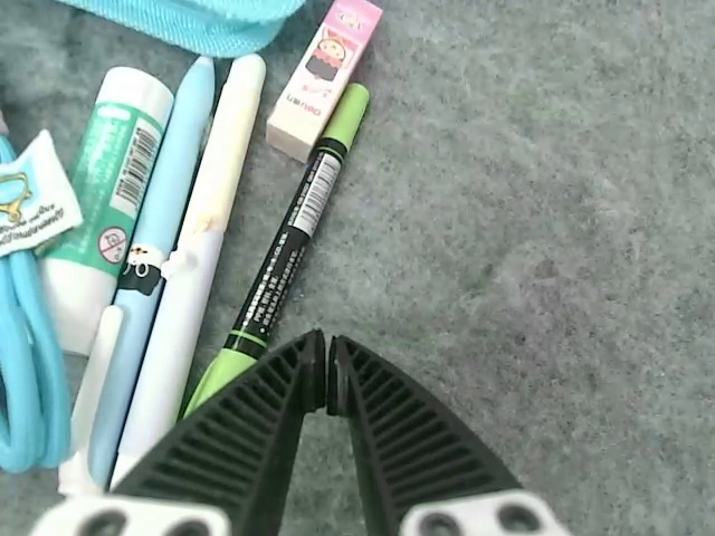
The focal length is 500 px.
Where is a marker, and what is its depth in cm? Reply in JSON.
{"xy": [190, 268], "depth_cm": 14.3}
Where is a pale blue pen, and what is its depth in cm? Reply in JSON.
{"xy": [140, 285], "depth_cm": 13.7}
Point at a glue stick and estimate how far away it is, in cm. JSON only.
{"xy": [132, 106], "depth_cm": 14.4}
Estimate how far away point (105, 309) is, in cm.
13.2
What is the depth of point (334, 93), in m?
0.17
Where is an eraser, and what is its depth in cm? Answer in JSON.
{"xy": [308, 99], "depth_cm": 16.2}
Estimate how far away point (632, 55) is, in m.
0.21
